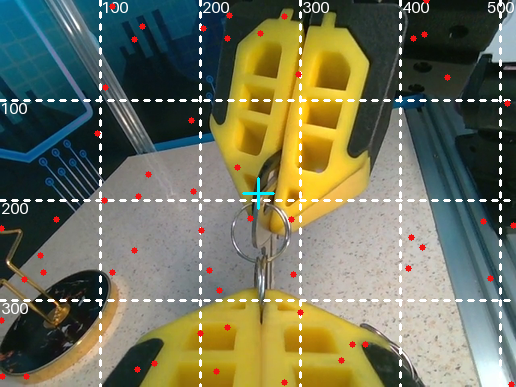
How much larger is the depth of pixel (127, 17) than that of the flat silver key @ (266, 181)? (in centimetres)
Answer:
59.8
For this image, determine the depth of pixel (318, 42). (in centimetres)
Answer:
8.8
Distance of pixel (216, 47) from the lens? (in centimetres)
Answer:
69.5
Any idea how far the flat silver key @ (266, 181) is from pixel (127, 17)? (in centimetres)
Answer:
77.2
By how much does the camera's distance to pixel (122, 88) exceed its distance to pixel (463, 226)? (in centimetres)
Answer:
45.4
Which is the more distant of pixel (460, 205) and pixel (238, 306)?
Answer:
pixel (460, 205)
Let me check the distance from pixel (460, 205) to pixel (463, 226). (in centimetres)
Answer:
3.6
